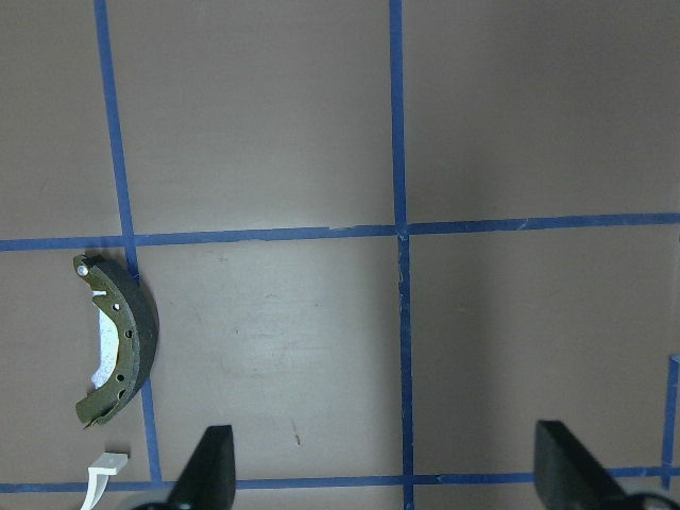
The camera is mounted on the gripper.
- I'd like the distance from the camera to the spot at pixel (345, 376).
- Approx. 44.8 cm
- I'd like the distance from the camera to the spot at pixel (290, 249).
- Approx. 42.9 cm
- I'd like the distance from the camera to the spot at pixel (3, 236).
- Approx. 43.3 cm
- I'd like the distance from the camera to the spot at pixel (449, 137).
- Approx. 41.0 cm
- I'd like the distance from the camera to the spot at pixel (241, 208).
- Approx. 42.4 cm
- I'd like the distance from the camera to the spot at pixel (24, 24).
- Approx. 40.3 cm
